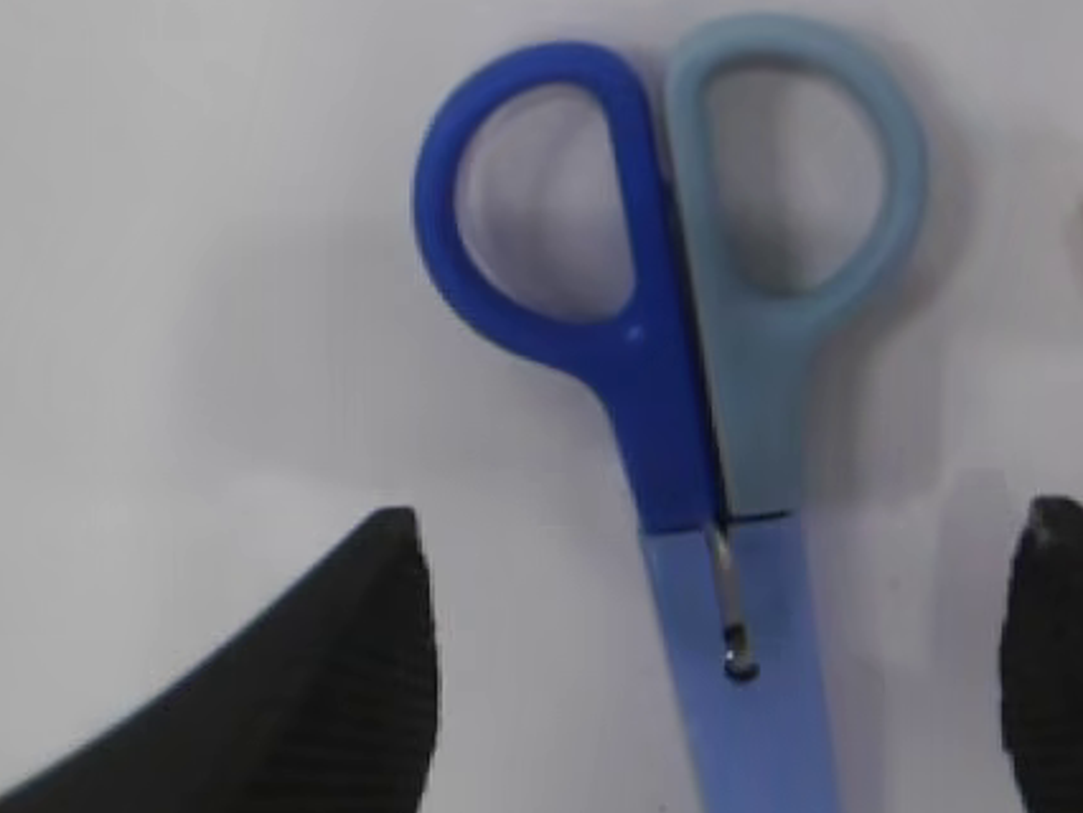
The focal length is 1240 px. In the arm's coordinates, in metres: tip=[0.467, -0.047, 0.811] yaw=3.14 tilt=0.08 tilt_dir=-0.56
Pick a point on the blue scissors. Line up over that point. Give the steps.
Blue scissors: pixel (682, 377)
Going straight down, the gripper lands at: (721, 452)
Gap right in the picture ≈ -0.005 m
Gap up in the picture ≈ 0.009 m
Picture right, in the arm's axes = (cos(yaw), sin(yaw)) = (cos(3.14), sin(3.14)) = (-1.000, 0.002)
Picture up, in the arm's axes = (-sin(yaw), cos(yaw)) = (-0.002, -1.000)
Move = gap right × picture right + gap up × picture up = -0.005 × (-1.000, 0.002) + 0.009 × (-0.002, -1.000) = (0.005, -0.009) m
Goal = tip + move = (0.467, -0.047) + (0.005, -0.009) = (0.472, -0.056) m
Distance to move = √(0.005² + (-0.009)²) = 0.010 m
Lined up before moving (within 0.02 m)? 0.010 < 0.02, so yes
